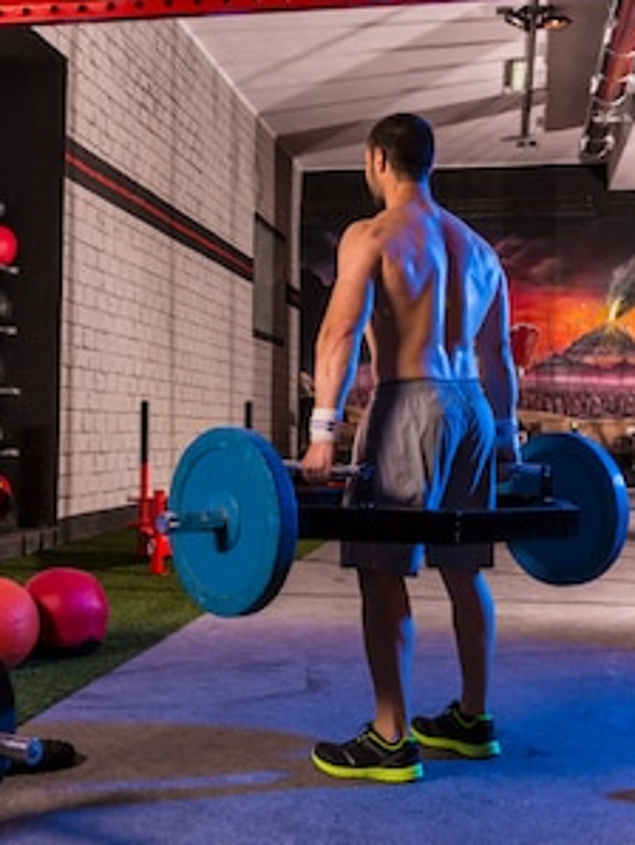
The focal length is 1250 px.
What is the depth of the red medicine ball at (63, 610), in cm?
404.3
